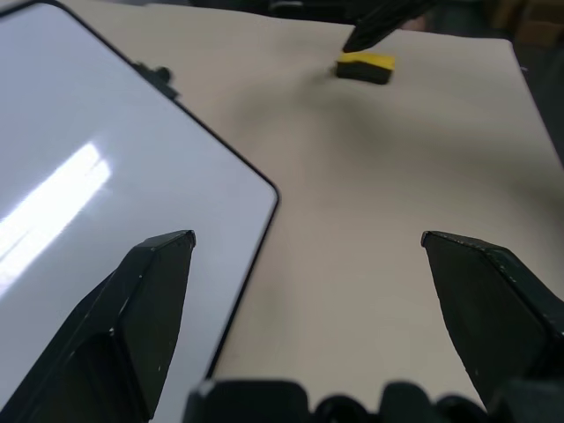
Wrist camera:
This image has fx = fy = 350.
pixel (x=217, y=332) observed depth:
19.2cm
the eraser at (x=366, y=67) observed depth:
40.7cm
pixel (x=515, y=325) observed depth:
6.5cm
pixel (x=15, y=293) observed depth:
14.1cm
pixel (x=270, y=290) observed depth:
22.3cm
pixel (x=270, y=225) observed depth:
26.0cm
